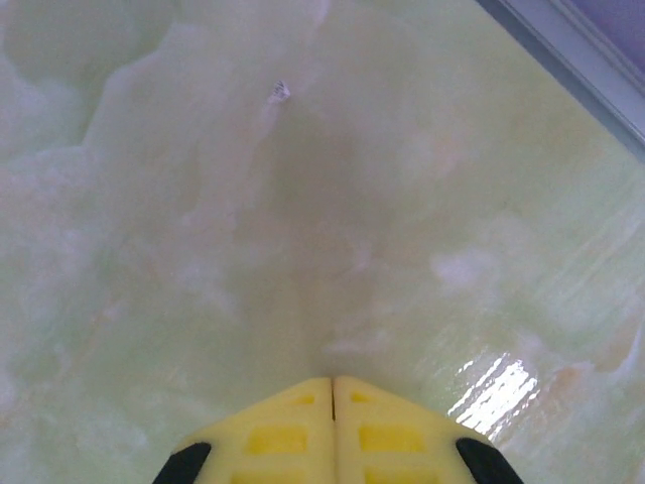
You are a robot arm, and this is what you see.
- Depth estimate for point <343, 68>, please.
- Around 85 millimetres
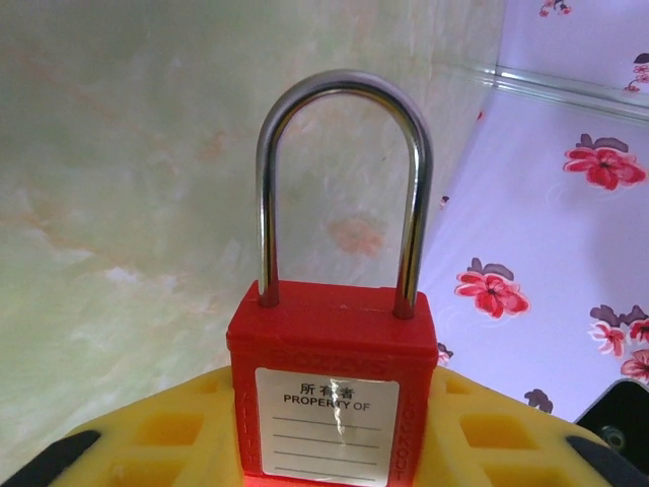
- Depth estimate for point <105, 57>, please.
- Around 104 millimetres
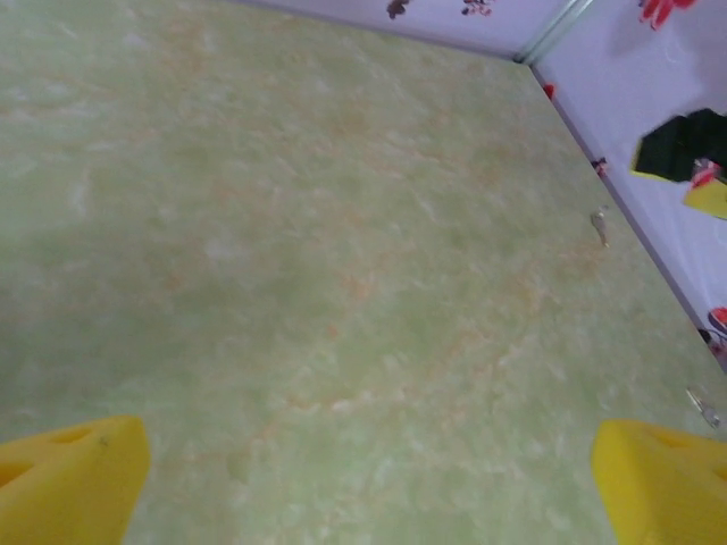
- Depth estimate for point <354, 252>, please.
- Around 402 millimetres
